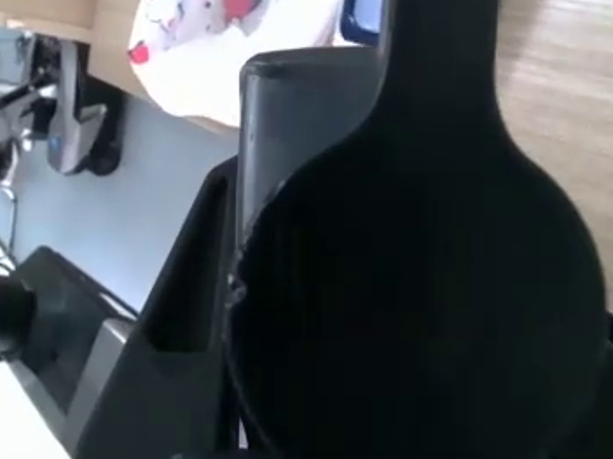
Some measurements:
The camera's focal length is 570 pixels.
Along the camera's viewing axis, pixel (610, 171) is 348 mm out.
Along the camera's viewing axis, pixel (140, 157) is 1946 mm out.
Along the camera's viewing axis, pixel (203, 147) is 1715 mm out.
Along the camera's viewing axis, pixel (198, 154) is 1733 mm out.
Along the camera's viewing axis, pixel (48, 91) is 1922 mm out.
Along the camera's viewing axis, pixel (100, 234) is 2135 mm out.
